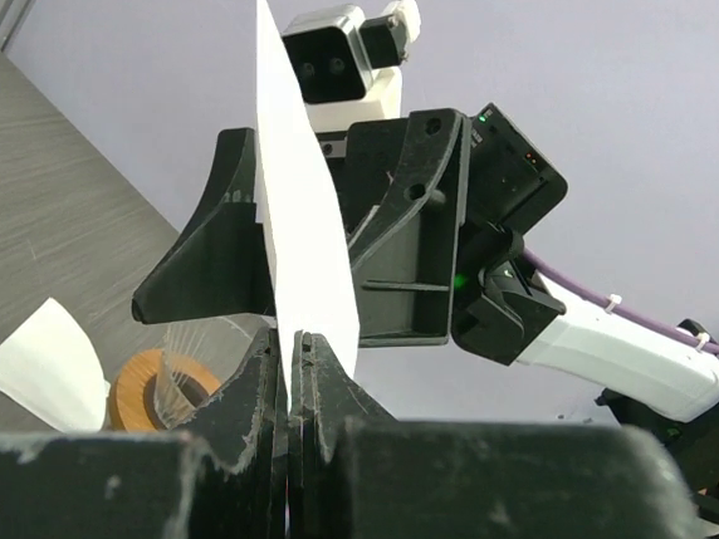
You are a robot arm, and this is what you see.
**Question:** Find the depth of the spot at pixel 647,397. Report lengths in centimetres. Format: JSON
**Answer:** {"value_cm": 44.3}

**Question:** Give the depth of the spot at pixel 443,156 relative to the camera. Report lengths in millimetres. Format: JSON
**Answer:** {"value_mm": 228}

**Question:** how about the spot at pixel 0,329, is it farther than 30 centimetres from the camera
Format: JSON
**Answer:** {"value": true}

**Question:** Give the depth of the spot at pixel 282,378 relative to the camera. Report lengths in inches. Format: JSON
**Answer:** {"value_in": 4.1}

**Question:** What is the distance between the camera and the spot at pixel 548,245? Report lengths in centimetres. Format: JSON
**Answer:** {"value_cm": 73.1}

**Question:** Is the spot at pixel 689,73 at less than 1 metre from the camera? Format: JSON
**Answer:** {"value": true}

